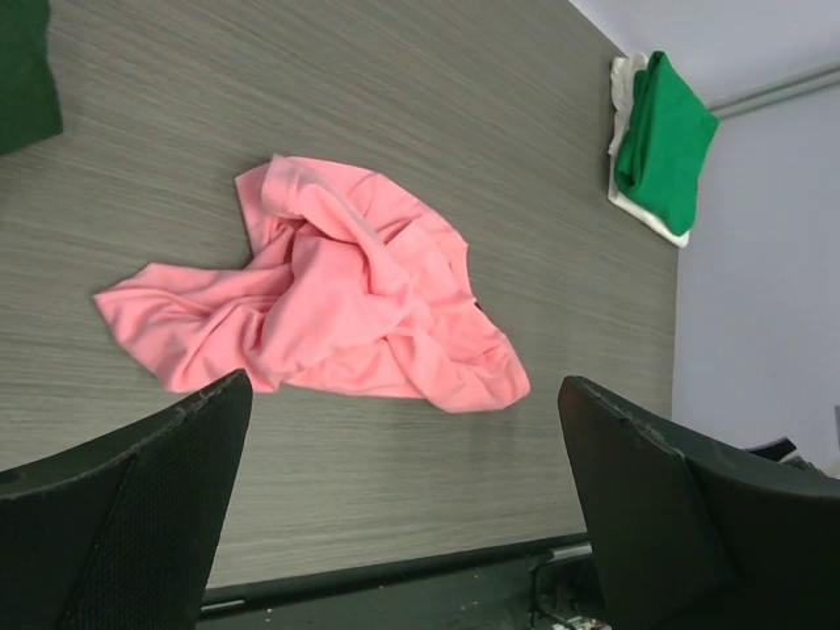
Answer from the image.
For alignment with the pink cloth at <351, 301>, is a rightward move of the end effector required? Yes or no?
no
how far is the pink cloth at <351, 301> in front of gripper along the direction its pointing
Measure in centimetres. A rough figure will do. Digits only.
17
